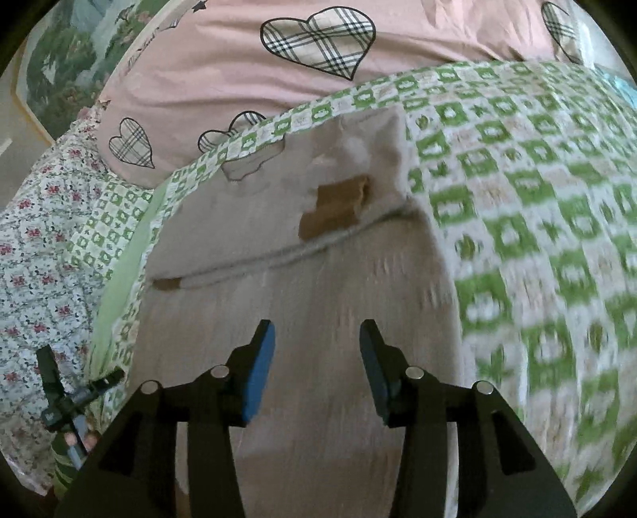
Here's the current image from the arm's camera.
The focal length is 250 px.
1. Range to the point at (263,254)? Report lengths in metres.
Approx. 0.274m.
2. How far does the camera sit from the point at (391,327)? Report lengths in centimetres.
Approx. 15.9cm.
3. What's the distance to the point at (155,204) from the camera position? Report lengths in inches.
Approx. 23.2in.
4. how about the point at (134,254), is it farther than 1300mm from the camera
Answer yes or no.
No.
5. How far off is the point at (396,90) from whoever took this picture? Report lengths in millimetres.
Approx. 314mm.
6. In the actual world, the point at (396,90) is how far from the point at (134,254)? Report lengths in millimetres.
Approx. 707mm.
